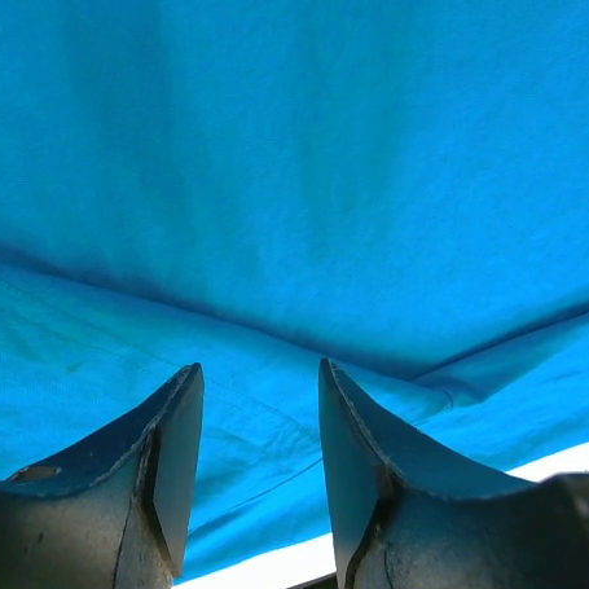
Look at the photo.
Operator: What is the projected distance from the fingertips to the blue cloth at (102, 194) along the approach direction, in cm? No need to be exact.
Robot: Approx. 4 cm.
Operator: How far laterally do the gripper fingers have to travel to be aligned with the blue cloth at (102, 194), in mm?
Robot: 43 mm to the left.
